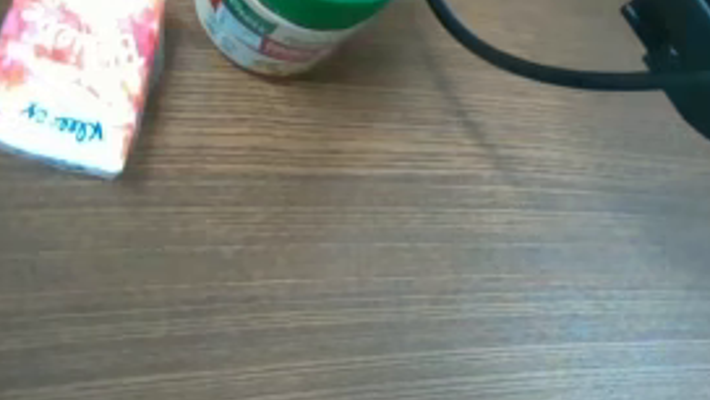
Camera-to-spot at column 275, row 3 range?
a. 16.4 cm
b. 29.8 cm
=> b
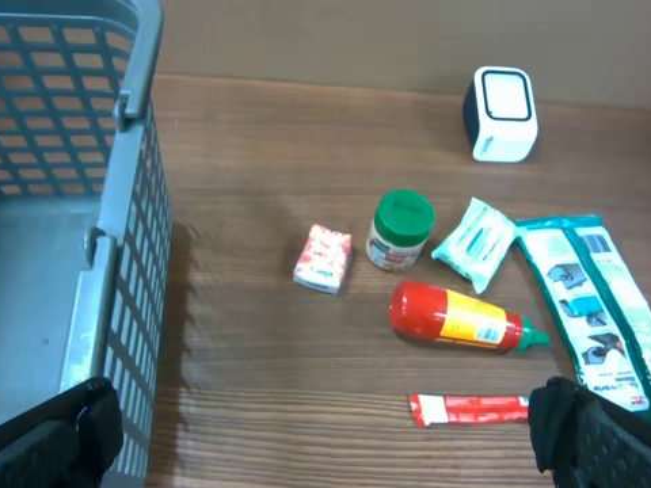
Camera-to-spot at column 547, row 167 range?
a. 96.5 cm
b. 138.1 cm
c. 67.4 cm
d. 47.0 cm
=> c
